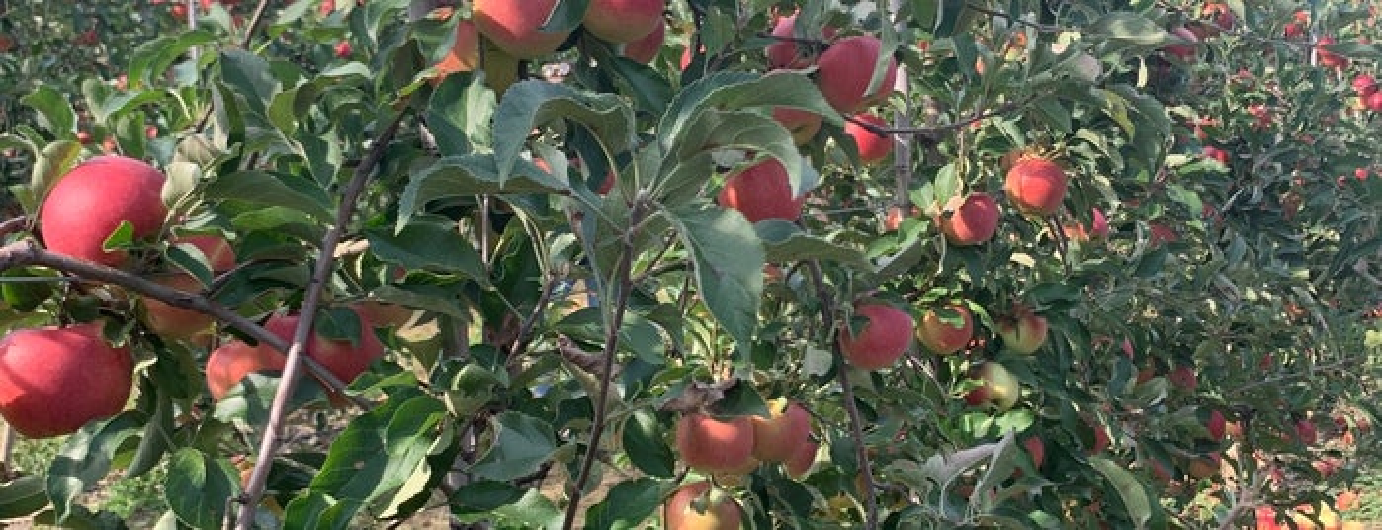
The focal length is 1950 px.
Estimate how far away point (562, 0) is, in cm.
121.4
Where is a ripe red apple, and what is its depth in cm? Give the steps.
Pixel: (101, 206)
Endpoints: (42, 234), (165, 178)
Apparent size = √((165 − 42)² + (234 − 178)²) = 135 px
True size ≈ 7.9 cm
Depth = focal length × true size / apparent size = 1950 × 7.9 / 135 = 114.1 cm
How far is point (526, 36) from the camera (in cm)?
125.7
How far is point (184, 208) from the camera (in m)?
1.17
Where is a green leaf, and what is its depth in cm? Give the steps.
Pixel: (473, 182)
Endpoints: (404, 188), (566, 182)
Apparent size = √((566 − 404)² + (188 − 182)²) = 162 px
True size ≈ 8.4 cm
Depth = focal length × true size / apparent size = 1950 × 8.4 / 162 = 101.1 cm
